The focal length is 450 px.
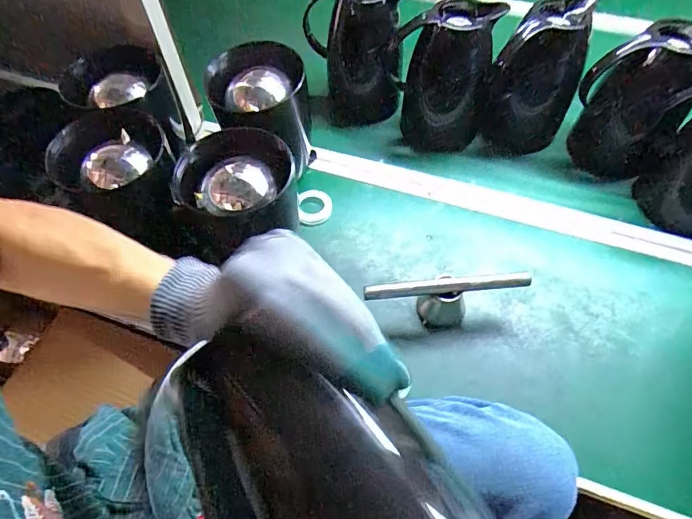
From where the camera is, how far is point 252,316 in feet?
0.72

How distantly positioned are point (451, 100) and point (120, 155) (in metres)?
0.50

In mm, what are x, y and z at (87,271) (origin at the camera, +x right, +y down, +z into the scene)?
(-184, 9, 316)

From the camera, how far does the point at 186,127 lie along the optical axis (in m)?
0.69

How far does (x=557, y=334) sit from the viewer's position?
581 mm

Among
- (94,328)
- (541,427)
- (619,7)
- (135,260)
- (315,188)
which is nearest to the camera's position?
(135,260)

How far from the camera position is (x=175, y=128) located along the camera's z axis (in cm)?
67.5

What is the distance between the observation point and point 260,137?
1.652ft

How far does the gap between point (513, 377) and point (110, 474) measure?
0.43 meters

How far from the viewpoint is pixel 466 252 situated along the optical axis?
647mm

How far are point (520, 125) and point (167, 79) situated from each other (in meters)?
0.55

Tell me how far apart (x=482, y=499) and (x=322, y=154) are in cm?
55.3

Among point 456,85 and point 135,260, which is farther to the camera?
point 456,85

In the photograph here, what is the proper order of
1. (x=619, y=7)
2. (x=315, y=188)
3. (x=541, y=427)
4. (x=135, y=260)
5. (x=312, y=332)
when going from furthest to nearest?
(x=619, y=7) > (x=315, y=188) > (x=541, y=427) > (x=135, y=260) > (x=312, y=332)

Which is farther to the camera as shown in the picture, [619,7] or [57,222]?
[619,7]

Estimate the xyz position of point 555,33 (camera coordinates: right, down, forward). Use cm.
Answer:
(28.5, -30.8, 62.6)

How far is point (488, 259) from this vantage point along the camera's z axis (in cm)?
64.0

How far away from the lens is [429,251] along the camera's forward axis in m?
0.64

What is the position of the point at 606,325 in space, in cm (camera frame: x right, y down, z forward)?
(33.1, 8.4, 58.8)

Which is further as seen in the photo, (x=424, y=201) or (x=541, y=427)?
(x=424, y=201)

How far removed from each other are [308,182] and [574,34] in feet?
1.41

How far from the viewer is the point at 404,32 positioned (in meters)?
0.64

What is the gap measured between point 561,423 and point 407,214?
334mm
